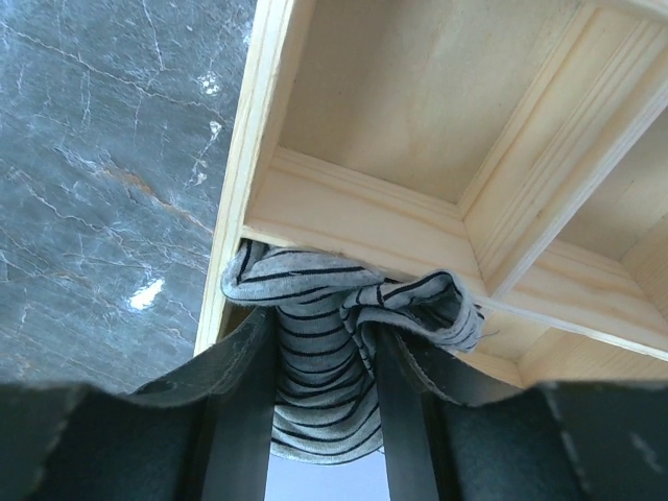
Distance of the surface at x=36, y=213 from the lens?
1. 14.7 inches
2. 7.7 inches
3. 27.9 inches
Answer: 2
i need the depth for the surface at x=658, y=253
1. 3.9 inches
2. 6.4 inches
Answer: 2
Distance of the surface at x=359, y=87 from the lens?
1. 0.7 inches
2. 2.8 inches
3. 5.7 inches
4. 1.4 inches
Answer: 3
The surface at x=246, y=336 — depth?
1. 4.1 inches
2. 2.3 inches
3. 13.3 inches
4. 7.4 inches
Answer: 1
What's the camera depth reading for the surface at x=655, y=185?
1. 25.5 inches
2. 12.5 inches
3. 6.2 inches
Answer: 3
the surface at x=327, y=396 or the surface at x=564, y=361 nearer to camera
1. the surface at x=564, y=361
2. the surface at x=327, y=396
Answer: 2
